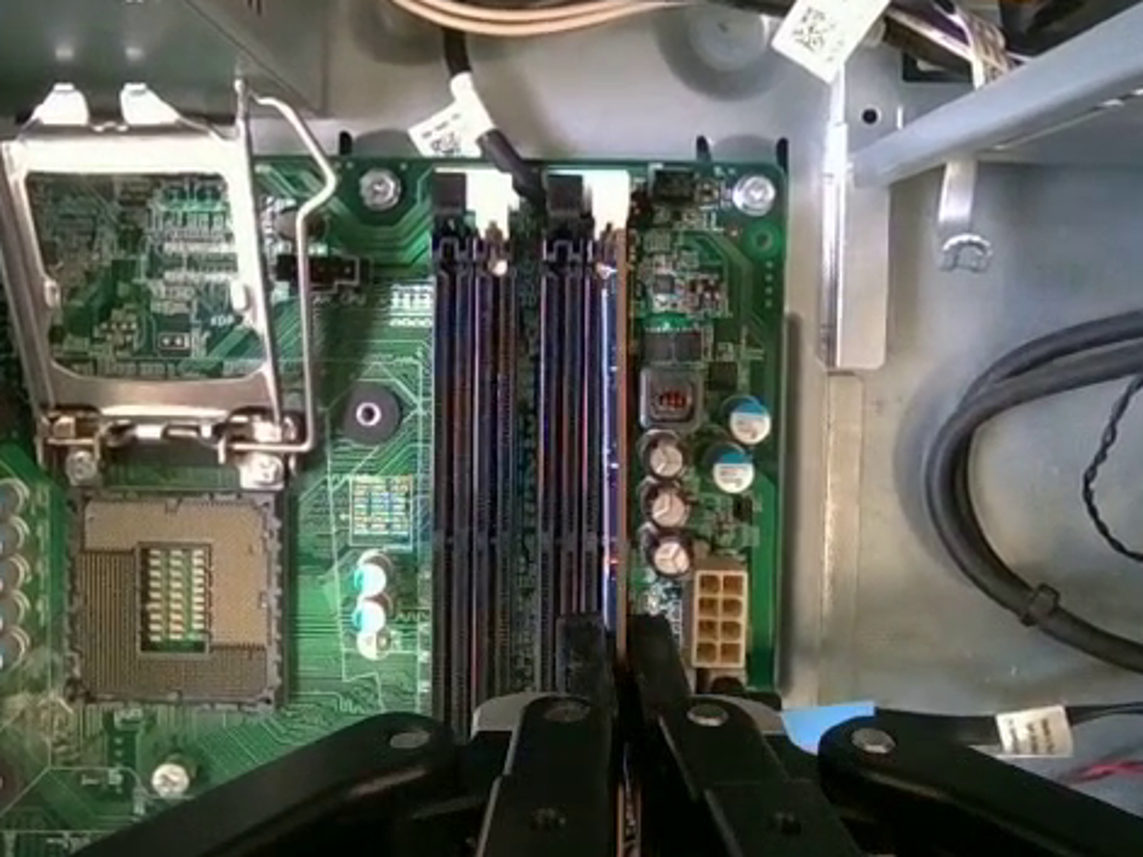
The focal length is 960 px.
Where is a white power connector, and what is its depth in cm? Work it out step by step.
Pixel: (717, 613)
Endpoints: (717, 559), (717, 668)
Size in pixels = 668 - 559 = 109 px
Actual size ~ 2.0 cm
Distance from the camera = focal length * actual size / size in pixels = 960 * 2.0 / 109 = 17.6 cm
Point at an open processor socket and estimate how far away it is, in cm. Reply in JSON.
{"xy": [173, 591], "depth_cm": 18.8}
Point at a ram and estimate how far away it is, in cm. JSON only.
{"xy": [612, 462], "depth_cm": 17.4}
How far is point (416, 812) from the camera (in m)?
0.10
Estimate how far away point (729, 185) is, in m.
0.19
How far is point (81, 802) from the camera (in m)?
0.19
